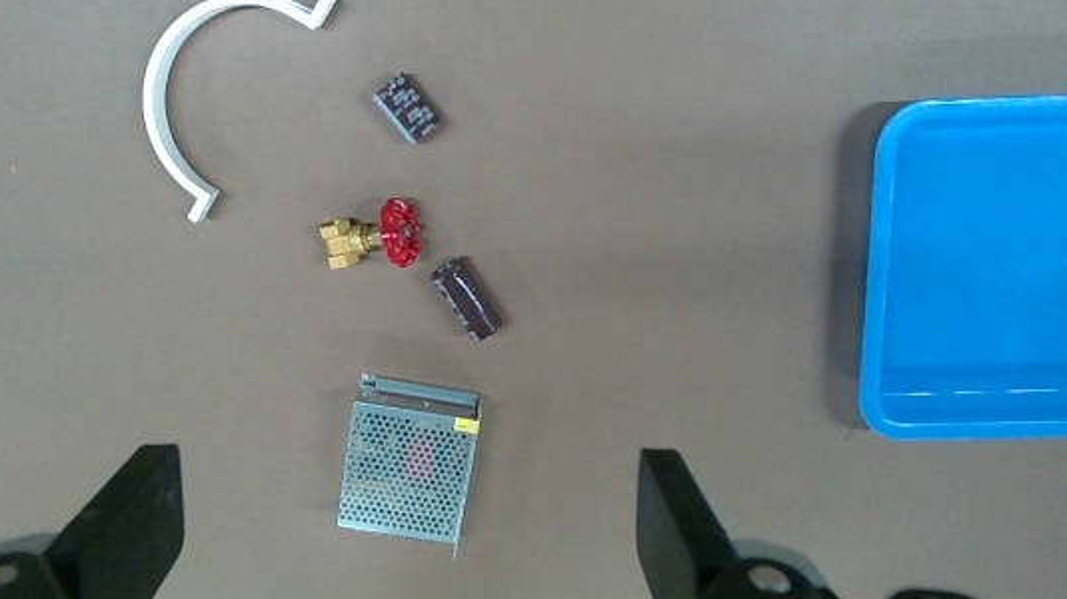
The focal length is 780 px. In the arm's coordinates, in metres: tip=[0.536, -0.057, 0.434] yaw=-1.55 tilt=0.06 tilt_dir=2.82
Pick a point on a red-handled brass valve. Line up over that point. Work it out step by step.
Red-handled brass valve: at (346, 238)
Going straight down, the gripper lands at: (457, 194)
Gap right in the picture ≈ -0.084 m
Gap up in the picture ≈ -0.029 m
Picture right, in the arm's axes = (cos(yaw), sin(yaw)) = (cos(-1.55), sin(-1.55)) = (0.021, -1.000)
Picture up, in the arm's axes = (-sin(yaw), cos(yaw)) = (1.000, 0.021)
Move = gap right · picture right + gap up · picture up = -0.084 · (0.021, -1.000) + (-0.029) · (1.000, 0.021) = (-0.031, 0.083) m
New position = tip + move = (0.536, -0.057) + (-0.031, 0.083) = (0.505, 0.026) m
Length of the move = √((-0.031)² + 0.083²) = 0.089 m
Lined up before the move (within 0.02 m)? 0.089 ≥ 0.02, so no
